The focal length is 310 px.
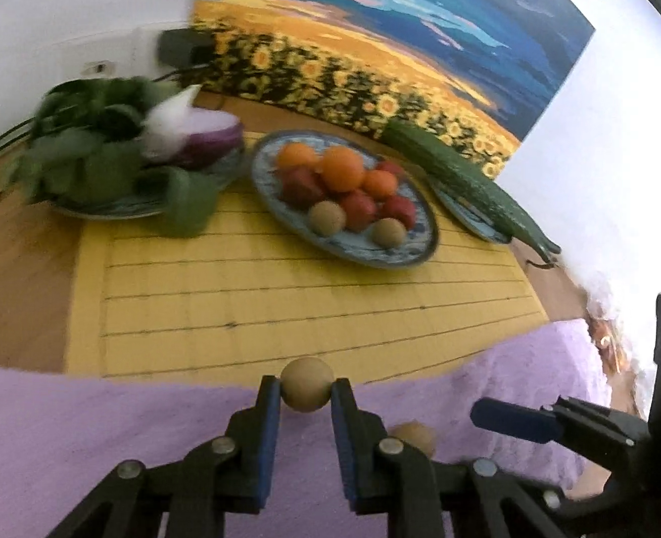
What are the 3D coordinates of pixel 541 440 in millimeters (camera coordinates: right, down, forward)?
(124, 90, 125)

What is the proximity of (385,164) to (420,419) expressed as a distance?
223 millimetres

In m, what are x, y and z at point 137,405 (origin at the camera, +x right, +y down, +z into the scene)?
(-0.084, 0.058, 0.106)

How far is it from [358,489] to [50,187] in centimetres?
19.5

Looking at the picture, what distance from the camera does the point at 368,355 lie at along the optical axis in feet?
0.595

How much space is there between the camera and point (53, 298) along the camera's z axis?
4.79 inches

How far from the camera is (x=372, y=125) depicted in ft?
1.290

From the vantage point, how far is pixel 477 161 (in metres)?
0.427

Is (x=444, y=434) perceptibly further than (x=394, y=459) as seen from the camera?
Yes

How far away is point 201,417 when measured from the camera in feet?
0.376

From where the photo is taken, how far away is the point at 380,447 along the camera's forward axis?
73 mm

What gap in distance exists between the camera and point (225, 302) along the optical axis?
16.5 centimetres

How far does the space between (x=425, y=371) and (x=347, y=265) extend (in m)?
0.092

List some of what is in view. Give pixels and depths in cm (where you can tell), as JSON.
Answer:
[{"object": "purple towel", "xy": [113, 442], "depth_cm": 9.1}, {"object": "tan kiwi", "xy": [308, 384], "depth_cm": 11.4}, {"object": "sunflower painting", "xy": [391, 37]}, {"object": "blue fruit plate", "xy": [411, 252], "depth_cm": 24.4}]

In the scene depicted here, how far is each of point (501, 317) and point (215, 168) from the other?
287 mm

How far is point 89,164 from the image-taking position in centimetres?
12.1

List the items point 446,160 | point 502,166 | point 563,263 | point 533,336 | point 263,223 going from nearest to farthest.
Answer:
point 263,223
point 533,336
point 446,160
point 502,166
point 563,263
